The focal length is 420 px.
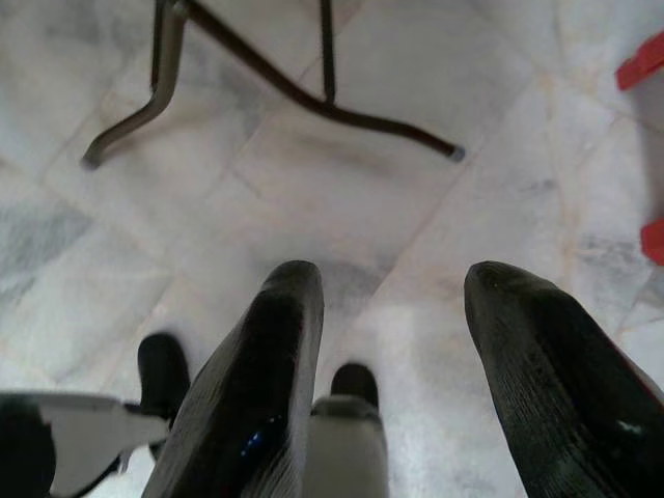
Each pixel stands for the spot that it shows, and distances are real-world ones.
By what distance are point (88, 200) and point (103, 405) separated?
16.89 inches

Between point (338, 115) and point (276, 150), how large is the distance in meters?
0.18

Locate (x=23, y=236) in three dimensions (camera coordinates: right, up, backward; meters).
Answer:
(-0.532, 0.018, -0.714)

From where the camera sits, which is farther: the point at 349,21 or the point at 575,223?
the point at 349,21

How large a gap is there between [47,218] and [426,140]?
650mm

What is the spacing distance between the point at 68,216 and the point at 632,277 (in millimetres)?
922

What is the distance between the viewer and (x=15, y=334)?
2.230ft

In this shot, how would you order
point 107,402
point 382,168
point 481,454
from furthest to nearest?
1. point 382,168
2. point 481,454
3. point 107,402

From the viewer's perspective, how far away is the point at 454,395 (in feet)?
2.02

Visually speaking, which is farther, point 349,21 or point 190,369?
point 349,21

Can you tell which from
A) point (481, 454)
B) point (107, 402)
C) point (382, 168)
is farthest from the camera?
point (382, 168)

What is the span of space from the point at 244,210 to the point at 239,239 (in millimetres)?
50

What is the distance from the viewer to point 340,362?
63.7 centimetres

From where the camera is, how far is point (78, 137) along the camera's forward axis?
2.481ft

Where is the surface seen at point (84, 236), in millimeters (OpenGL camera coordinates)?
(-420, 18, -705)

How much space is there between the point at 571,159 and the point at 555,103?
10.2cm

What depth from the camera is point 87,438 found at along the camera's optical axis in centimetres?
38.6

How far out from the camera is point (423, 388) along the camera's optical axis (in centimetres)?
62.2

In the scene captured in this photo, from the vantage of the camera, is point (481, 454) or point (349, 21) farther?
point (349, 21)

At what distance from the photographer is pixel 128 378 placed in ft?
2.14

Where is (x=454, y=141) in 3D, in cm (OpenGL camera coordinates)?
(20.3, 17.4, -69.5)

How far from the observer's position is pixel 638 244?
64.7 centimetres

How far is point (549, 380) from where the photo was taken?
0.06m
